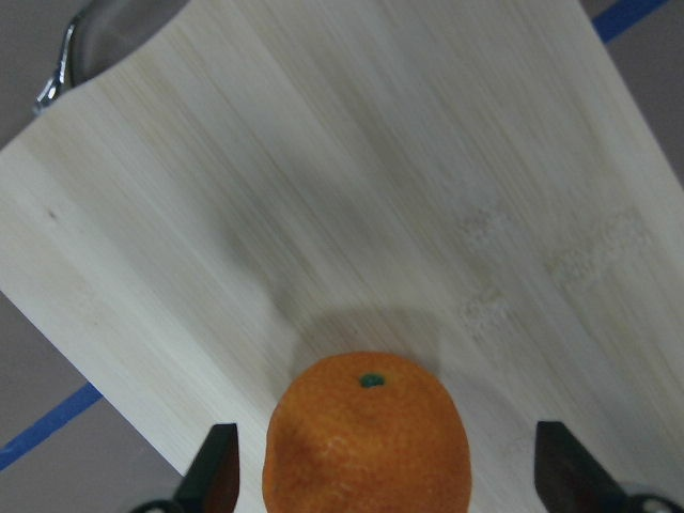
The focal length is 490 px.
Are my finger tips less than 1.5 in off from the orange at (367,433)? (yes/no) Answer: Yes.
